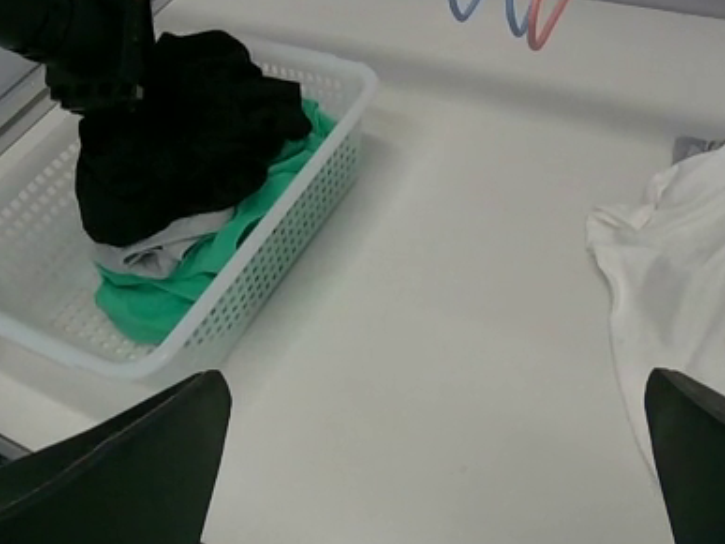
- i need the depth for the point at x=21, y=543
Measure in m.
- about 0.08 m
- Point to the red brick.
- not in this picture
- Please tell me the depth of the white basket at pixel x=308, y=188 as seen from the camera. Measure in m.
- about 0.62 m
